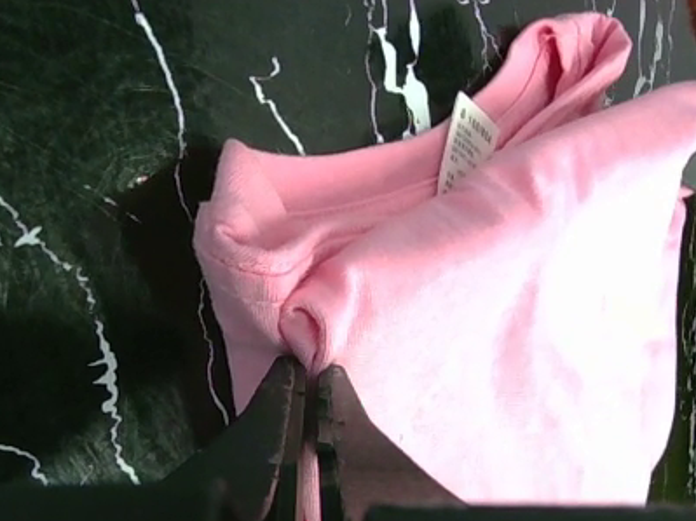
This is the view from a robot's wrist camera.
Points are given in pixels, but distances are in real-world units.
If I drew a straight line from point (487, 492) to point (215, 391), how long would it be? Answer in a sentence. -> Point (487, 492) and point (215, 391) are 9.5cm apart.
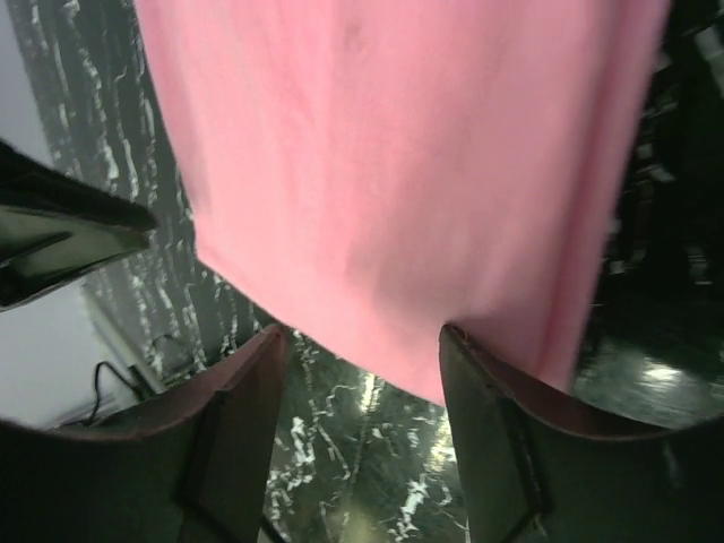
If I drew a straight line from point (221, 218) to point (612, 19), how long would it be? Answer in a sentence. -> Point (221, 218) and point (612, 19) are 20.6cm apart.
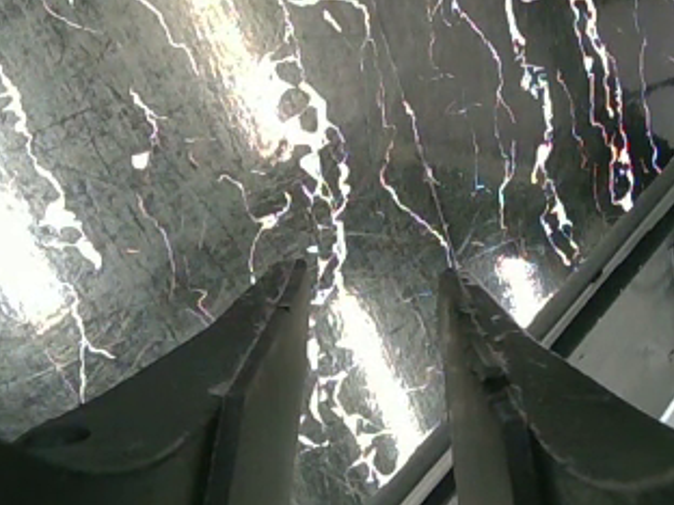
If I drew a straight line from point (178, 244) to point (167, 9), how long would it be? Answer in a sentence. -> Point (178, 244) and point (167, 9) are 7.8cm apart.
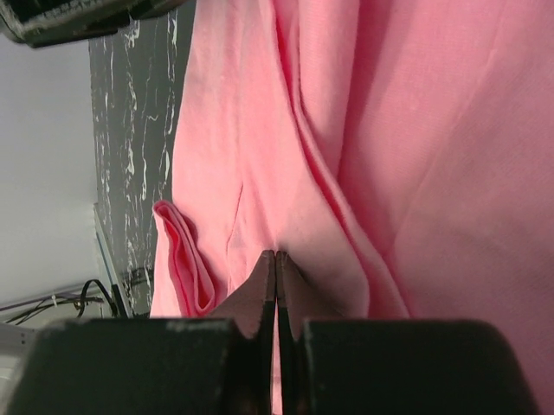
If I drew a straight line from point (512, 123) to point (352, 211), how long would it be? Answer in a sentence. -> Point (512, 123) and point (352, 211) are 5.2cm apart.
